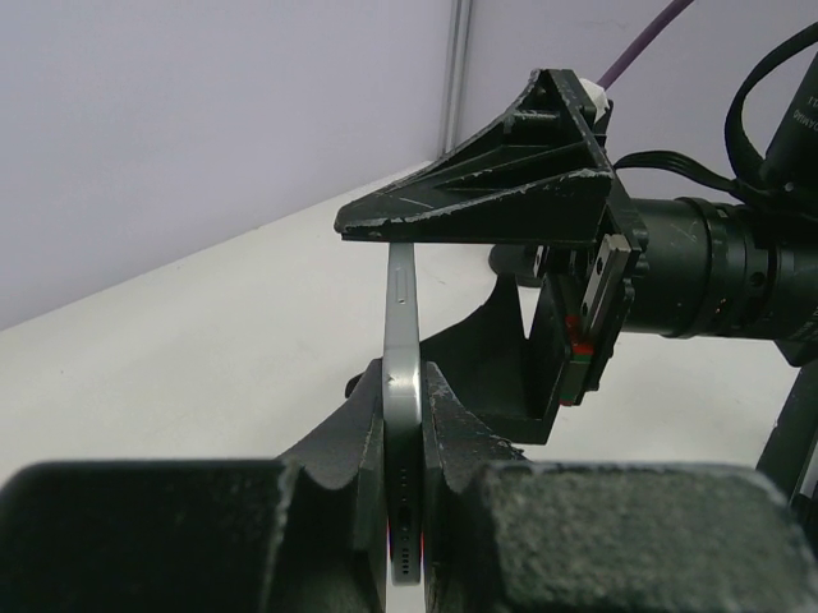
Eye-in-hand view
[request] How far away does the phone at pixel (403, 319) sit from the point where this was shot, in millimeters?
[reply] Estimated at 124 mm.
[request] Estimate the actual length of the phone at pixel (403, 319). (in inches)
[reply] Around 3.6 in long.
